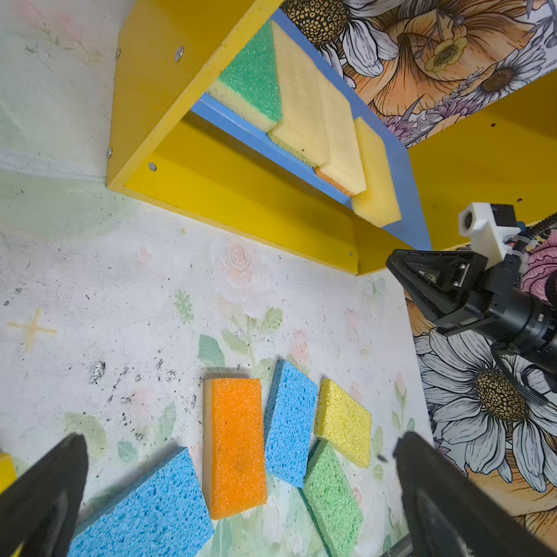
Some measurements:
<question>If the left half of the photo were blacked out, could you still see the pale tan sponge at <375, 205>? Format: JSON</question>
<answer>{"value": "yes"}</answer>
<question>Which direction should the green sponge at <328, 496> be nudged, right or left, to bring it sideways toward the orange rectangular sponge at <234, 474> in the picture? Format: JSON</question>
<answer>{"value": "left"}</answer>
